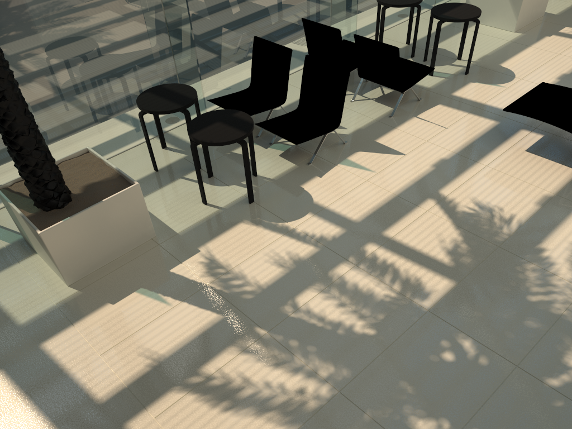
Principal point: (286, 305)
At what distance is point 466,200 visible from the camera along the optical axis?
5.18 m

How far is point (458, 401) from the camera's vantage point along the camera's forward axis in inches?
141

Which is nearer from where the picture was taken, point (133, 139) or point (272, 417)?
point (272, 417)

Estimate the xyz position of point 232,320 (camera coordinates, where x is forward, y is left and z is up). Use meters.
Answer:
(4.22, 0.47, -0.14)

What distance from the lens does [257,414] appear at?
142 inches

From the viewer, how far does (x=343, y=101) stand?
5.63 metres

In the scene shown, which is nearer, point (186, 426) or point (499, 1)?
point (186, 426)

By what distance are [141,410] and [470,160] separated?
456 centimetres

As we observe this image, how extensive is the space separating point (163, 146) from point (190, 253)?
2104 millimetres

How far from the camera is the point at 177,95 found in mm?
5457

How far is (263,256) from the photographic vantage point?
4748mm

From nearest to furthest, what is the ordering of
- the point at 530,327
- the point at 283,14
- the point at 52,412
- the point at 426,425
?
the point at 426,425 < the point at 52,412 < the point at 530,327 < the point at 283,14

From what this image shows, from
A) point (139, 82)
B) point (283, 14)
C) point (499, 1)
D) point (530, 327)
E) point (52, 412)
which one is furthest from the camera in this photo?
point (499, 1)

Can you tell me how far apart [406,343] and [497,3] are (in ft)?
23.5

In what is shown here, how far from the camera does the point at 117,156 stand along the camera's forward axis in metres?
6.12

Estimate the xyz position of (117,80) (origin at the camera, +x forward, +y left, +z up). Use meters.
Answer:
(5.66, 1.96, 2.61)

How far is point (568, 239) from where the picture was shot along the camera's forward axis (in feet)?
15.4

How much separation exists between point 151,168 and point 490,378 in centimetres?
445

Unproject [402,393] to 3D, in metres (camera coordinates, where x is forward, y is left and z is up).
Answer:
(3.66, -0.88, -0.66)

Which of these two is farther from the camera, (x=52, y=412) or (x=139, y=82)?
(x=139, y=82)

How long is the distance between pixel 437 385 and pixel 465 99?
15.5ft

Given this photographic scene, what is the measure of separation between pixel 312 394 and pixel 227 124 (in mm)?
2929

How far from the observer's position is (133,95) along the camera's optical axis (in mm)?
5890
